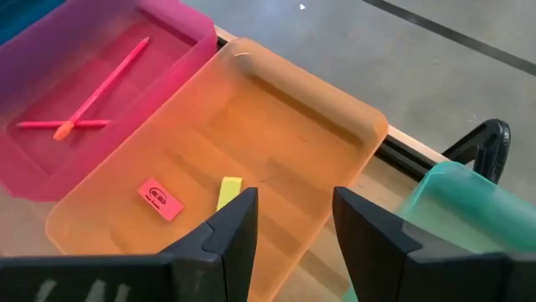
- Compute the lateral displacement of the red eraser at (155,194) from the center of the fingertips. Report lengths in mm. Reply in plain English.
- The lateral move that lines the hand up with the red eraser at (155,194) is 136 millimetres left.
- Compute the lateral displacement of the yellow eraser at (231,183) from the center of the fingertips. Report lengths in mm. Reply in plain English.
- The lateral move that lines the hand up with the yellow eraser at (231,183) is 55 millimetres left.
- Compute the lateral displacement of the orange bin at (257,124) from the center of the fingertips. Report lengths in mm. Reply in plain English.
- The lateral move that lines the hand up with the orange bin at (257,124) is 30 millimetres left.
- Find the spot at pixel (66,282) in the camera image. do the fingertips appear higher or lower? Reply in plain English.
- In the camera image, the fingertips appear higher than the spot at pixel (66,282).
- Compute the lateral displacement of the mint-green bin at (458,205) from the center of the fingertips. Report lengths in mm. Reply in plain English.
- The lateral move that lines the hand up with the mint-green bin at (458,205) is 169 millimetres right.
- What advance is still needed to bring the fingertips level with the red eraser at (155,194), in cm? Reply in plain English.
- The axial distance from the jaws to the red eraser at (155,194) is 15.5 centimetres.
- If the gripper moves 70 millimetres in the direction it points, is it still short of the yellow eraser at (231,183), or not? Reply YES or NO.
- YES.
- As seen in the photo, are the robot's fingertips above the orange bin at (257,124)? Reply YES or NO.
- NO.
